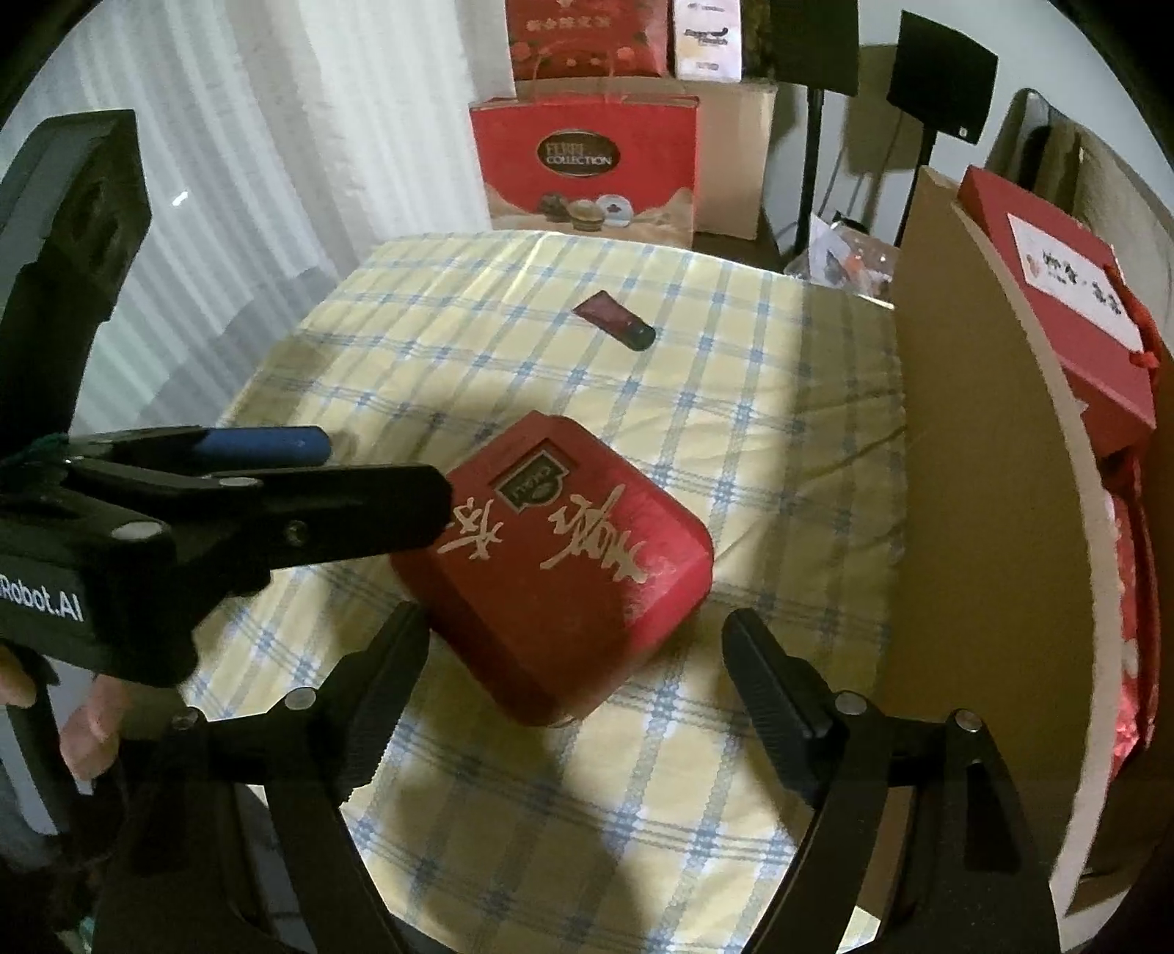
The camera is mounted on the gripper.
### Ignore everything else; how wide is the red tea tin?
0.070 m.

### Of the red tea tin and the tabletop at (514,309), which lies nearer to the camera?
The red tea tin.

